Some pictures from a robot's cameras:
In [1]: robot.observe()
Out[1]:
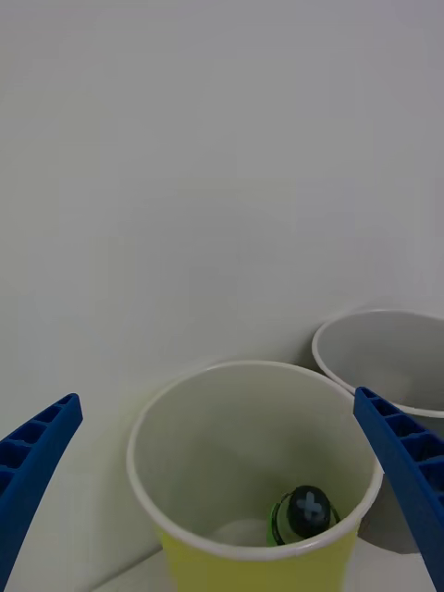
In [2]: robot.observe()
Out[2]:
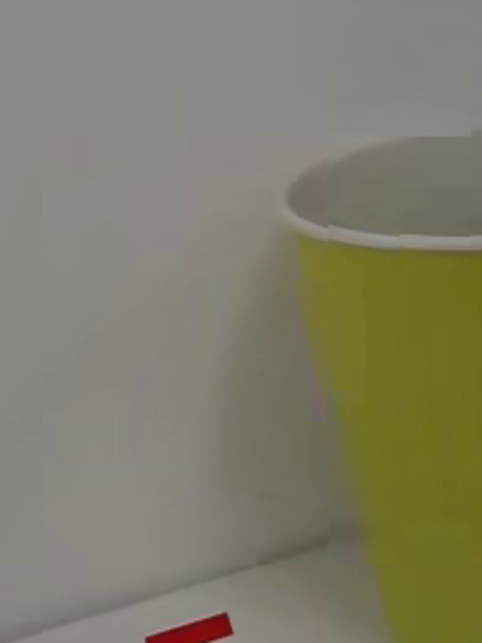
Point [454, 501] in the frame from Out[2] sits 35.2 cm from the camera.
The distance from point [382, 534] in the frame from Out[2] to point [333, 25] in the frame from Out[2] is 24.8 cm.
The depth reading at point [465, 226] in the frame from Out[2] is 47.1 cm.
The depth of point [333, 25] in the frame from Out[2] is 43.2 cm.
